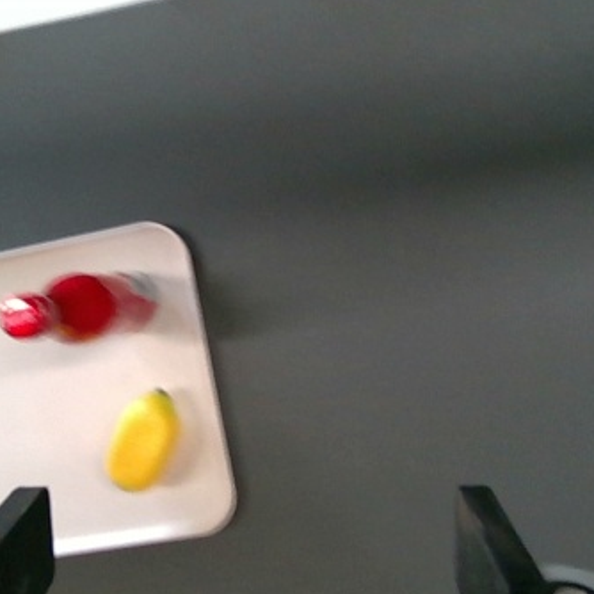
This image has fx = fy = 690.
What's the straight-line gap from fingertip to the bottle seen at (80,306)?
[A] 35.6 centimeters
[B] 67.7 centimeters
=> [A] 35.6 centimeters
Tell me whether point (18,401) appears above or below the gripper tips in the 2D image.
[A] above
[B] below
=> [A] above
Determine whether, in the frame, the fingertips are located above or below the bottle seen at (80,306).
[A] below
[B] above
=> [A] below
